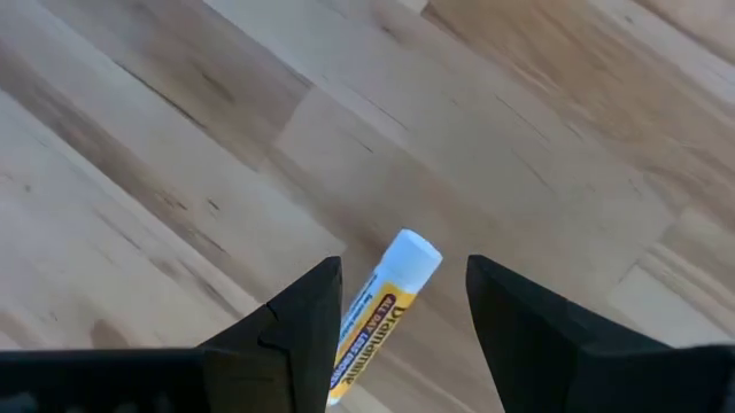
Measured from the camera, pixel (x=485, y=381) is 0.149 m away.
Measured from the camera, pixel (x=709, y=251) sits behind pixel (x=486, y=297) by 0.042 m.
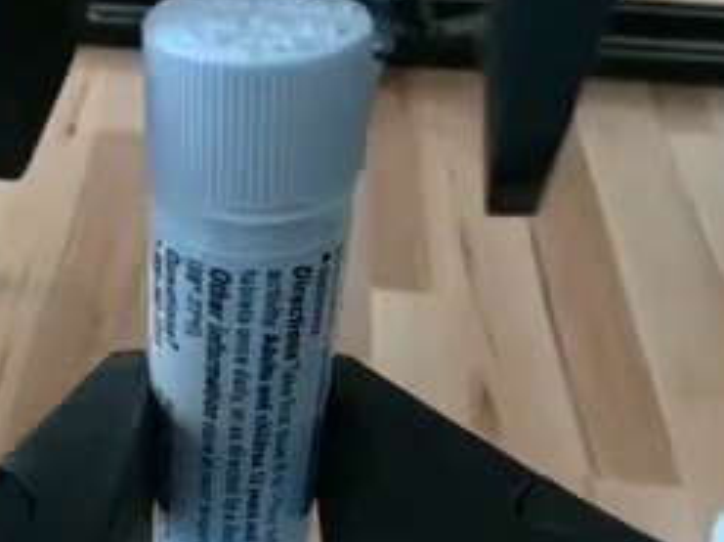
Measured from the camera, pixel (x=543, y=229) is 0.555 m away.
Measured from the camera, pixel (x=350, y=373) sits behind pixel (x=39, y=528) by 0.037 m.
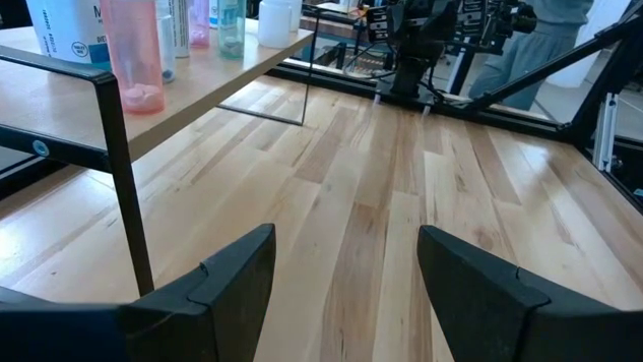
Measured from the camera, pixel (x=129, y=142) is 0.154 m away.
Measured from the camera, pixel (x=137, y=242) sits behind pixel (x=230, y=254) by 0.086 m.
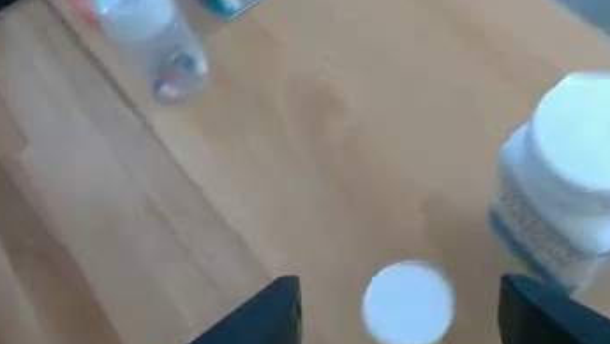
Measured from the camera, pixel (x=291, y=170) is 0.268 m away.
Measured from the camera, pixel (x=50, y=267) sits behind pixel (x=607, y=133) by 0.289 m.
